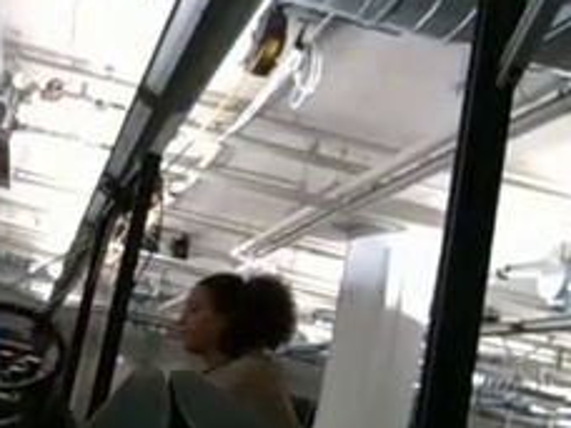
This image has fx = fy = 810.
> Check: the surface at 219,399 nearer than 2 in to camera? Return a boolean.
False
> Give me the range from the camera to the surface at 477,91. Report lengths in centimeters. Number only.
84.6
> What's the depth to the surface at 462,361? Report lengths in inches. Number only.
30.3
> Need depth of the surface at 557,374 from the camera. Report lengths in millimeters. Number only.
6213
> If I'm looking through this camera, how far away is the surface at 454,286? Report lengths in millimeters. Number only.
785
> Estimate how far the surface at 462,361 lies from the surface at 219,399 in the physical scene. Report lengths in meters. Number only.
0.703
